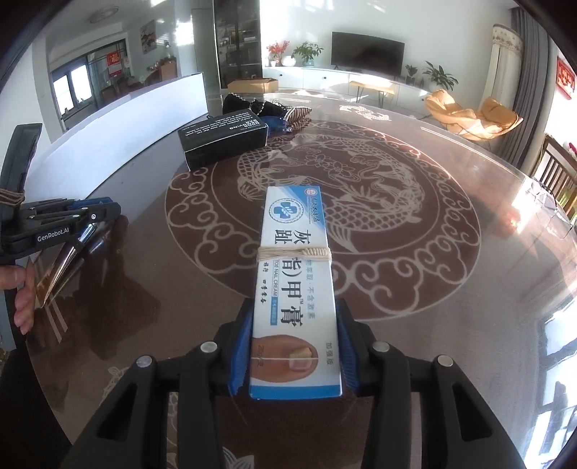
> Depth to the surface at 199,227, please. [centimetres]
About 17.3 centimetres from the camera.
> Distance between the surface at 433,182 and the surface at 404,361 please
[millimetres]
239 millimetres
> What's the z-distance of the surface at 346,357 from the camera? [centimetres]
It's about 8.0 centimetres away.
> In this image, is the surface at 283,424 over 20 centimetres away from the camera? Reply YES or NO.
NO
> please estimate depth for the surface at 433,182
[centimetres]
About 22.2 centimetres from the camera.
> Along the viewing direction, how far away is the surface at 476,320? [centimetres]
Looks like 11.5 centimetres.
